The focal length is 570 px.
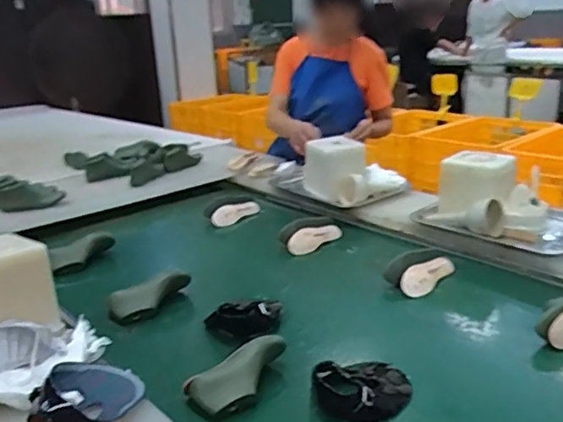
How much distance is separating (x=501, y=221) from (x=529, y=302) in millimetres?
273

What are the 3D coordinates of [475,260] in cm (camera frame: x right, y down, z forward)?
(46.8, 11.9, 137.6)

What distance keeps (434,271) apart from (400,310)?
0.502 ft

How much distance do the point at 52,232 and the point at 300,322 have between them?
90.8 cm

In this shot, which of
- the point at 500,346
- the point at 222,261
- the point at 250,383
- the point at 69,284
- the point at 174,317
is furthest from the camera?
the point at 222,261

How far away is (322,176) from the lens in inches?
76.13

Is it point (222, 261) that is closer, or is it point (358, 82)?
point (222, 261)

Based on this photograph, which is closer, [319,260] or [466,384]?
[466,384]

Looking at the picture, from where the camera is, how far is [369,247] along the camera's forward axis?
1573 mm

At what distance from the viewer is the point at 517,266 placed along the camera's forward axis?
1.310 meters

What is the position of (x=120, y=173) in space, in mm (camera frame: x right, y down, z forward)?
(-639, -149, 2262)

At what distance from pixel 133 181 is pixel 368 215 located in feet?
3.001

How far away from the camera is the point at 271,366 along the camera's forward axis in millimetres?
980

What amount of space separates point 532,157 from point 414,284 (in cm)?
145.7

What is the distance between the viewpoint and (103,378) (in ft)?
2.935

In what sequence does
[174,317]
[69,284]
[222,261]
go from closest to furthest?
[174,317] → [69,284] → [222,261]

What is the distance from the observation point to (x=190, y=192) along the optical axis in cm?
203.5

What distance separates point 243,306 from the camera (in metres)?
1.151

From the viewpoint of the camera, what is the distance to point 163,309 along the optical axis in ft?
4.007

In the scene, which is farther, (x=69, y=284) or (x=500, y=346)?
(x=69, y=284)

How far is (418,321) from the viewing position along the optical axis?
46.50 inches

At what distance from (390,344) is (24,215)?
4.203ft

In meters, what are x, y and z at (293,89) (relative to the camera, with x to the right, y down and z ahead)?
(0.049, -0.489, 2.285)
